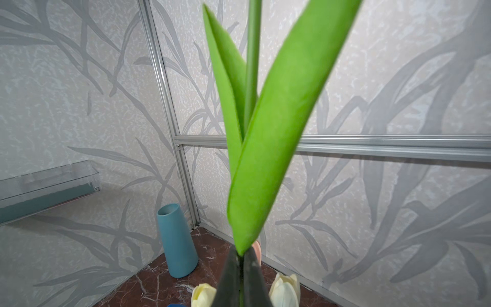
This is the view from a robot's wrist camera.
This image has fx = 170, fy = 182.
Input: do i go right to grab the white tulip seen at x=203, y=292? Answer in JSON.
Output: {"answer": false}
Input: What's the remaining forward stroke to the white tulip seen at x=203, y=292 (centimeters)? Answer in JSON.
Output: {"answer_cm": 2.9}
